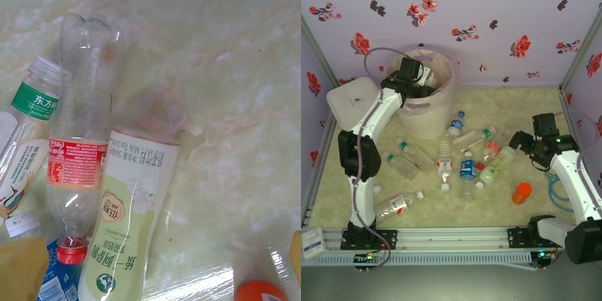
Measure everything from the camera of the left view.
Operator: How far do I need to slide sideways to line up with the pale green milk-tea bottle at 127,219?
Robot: Left 3.3 cm.
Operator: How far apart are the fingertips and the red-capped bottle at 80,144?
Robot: 15.6 cm.
